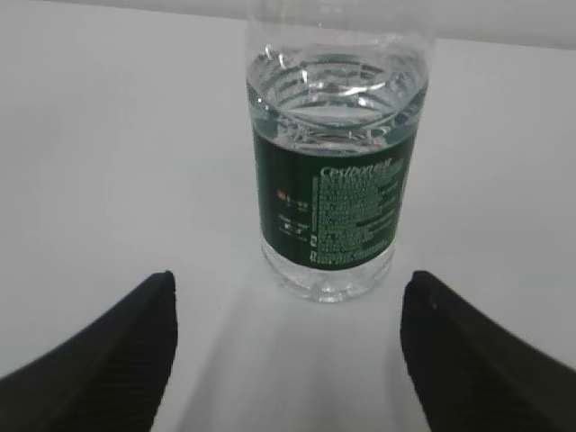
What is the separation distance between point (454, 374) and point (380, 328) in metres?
0.093

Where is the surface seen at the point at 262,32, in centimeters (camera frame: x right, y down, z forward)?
(-2.6, -15.9, 42.2)

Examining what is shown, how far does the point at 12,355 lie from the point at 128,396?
11.8 centimetres

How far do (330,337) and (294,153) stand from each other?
3.23 inches

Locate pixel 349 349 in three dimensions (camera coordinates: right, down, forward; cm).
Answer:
(2.3, 5.9, 17.4)

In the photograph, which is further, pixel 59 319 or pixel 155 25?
pixel 155 25

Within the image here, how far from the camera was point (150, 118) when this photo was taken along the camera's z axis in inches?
12.10

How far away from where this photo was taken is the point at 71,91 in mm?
338

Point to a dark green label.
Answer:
[333, 198]

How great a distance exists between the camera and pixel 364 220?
156 millimetres

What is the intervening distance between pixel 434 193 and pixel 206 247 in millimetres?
126

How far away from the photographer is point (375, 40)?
0.420m

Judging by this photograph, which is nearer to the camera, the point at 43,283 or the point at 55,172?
the point at 43,283

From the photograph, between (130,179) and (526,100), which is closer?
(130,179)

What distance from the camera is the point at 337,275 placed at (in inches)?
6.82

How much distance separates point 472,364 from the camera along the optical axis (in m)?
0.082

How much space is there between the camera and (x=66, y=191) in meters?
0.250

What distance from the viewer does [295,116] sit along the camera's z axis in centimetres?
13.4
